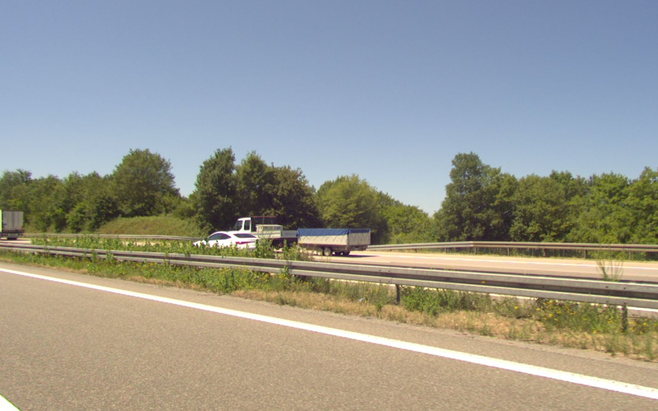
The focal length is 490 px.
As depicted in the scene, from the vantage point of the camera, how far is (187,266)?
47.1 ft

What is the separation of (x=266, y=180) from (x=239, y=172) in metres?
4.33

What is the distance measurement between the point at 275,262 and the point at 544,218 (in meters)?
54.6

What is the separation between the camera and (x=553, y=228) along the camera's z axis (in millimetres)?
55915

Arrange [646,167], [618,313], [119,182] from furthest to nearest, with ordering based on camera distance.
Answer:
[119,182] > [646,167] > [618,313]

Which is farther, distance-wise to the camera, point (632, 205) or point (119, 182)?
point (119, 182)

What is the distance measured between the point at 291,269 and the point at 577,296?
239 inches

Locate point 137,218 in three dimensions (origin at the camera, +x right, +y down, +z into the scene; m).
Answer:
(-28.33, 1.90, 74.85)

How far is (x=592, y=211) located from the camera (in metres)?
59.0

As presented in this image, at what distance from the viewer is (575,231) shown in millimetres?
55539

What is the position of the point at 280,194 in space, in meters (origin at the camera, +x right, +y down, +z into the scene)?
(-6.43, -1.49, 66.90)

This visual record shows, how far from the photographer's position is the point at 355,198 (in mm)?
68522

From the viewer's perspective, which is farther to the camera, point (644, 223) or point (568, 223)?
point (568, 223)

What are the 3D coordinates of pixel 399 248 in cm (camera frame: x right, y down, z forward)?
(367, 215, 2544)

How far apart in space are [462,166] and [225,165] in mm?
30935

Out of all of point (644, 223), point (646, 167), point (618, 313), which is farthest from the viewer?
point (646, 167)

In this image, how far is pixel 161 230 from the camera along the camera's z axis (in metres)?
64.2

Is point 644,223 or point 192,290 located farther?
point 644,223

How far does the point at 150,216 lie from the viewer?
7587cm

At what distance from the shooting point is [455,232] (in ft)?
203

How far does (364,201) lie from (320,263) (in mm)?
58282

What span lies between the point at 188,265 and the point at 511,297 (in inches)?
366

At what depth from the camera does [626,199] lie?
186 feet
